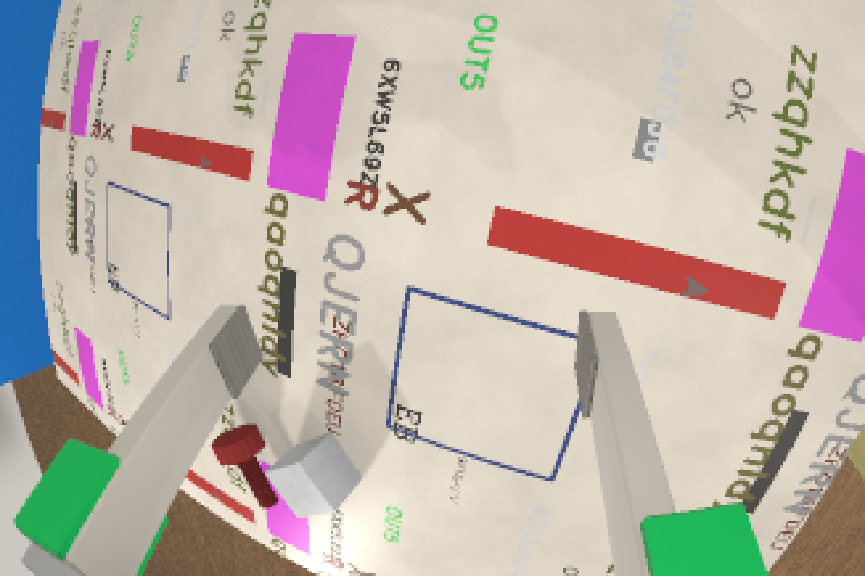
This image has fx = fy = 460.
What would it take, sideways and vertically, for the arm to point at the block (inches)?
Needs 3.2 inches to the left and 5.8 inches down to point at the block.
Does the bolt lie left or right of the jaws?
left
Needed: the hand-frame displacement taking the fingertips to pixel (353, 569). [inches]
3.5 inches to the left, 11.2 inches down and 1.5 inches forward.
How much should the hand move in the plane normal to the approach direction to point right at pixel (101, 30) (inches)?
Move the gripper 13.1 inches to the left and 5.1 inches up.
